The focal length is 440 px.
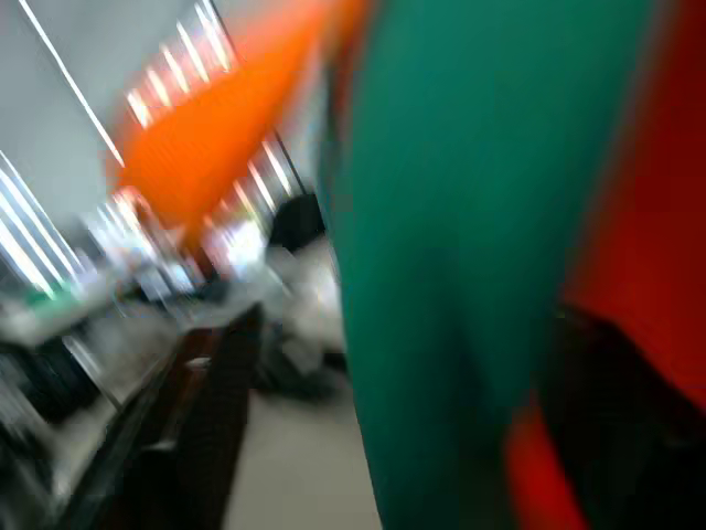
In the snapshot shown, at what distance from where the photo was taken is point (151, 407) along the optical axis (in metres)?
0.07

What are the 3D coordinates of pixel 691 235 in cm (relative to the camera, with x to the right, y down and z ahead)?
(7.5, -0.6, 9.4)

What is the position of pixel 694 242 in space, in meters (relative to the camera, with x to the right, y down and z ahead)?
(0.076, -0.005, 0.094)

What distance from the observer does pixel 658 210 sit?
0.10 metres

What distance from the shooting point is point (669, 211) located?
0.10 m

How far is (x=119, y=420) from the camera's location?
0.212ft

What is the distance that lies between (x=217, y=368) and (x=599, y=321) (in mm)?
68

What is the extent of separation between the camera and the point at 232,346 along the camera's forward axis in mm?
82

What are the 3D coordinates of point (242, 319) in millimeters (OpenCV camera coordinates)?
(-21, 11, 87)

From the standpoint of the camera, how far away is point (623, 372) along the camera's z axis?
0.07 metres

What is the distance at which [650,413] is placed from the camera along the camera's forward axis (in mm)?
64

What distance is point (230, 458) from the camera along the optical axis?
79mm

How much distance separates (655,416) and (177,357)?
0.246 feet

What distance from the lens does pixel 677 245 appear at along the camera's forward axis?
0.10 meters
